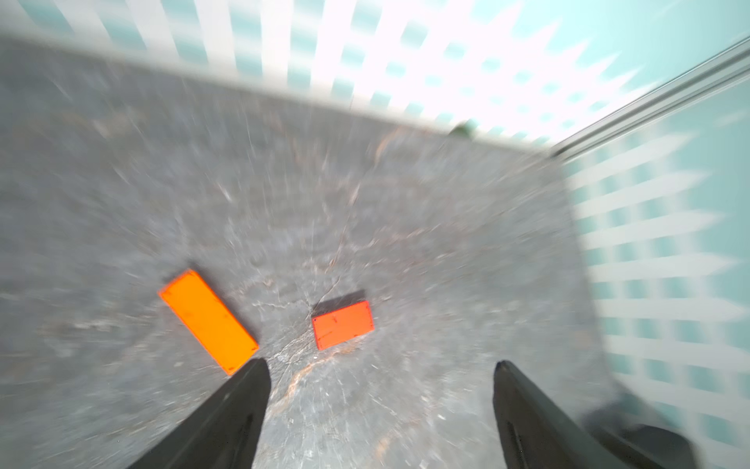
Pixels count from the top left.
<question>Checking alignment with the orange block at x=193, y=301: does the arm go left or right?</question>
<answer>Left</answer>
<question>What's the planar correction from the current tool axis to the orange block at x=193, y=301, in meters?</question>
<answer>0.166 m to the left, 0.075 m down</answer>
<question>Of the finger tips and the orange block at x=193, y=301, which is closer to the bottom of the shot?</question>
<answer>The finger tips</answer>
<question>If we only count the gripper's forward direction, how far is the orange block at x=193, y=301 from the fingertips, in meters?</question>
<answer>0.120 m</answer>
